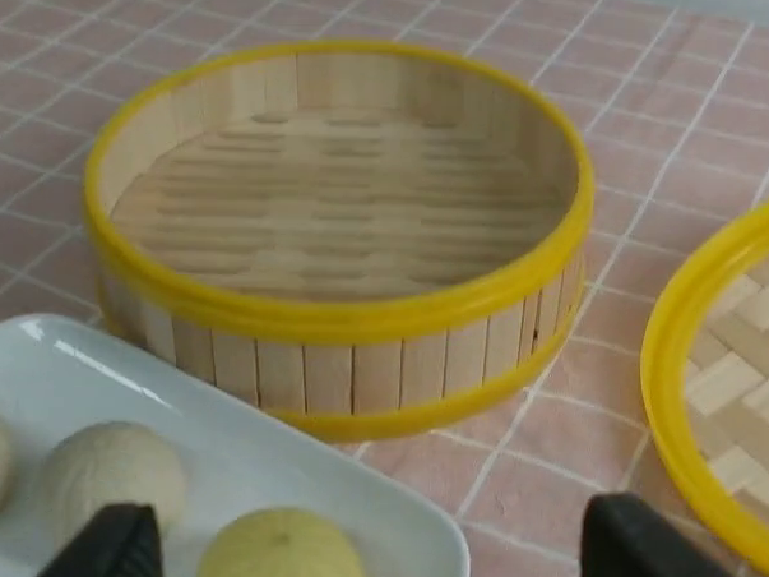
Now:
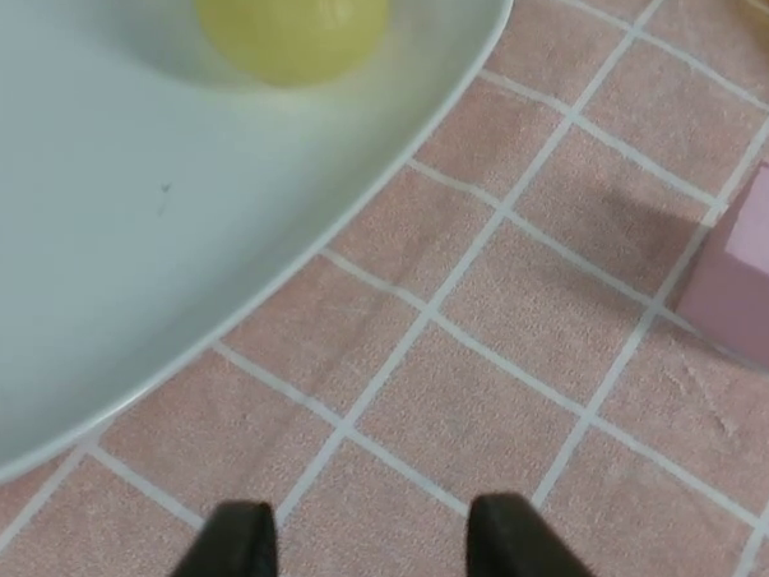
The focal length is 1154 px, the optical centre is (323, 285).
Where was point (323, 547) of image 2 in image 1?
out of view
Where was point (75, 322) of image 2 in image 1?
out of view
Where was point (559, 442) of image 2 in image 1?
out of view
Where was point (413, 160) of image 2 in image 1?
out of view
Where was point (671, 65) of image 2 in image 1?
out of view
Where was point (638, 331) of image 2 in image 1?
out of view
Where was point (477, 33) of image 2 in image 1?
out of view
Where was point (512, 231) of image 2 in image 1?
out of view
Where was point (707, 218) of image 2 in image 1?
out of view
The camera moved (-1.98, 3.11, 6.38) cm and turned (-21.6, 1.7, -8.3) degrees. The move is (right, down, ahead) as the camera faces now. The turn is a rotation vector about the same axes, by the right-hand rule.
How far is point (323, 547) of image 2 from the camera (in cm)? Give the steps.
Same point in image 1: out of view, so can't triangulate
Estimated depth: about 26.8 cm
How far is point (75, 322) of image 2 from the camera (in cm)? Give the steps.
Same point in image 1: out of view, so can't triangulate
Estimated depth: about 28.7 cm
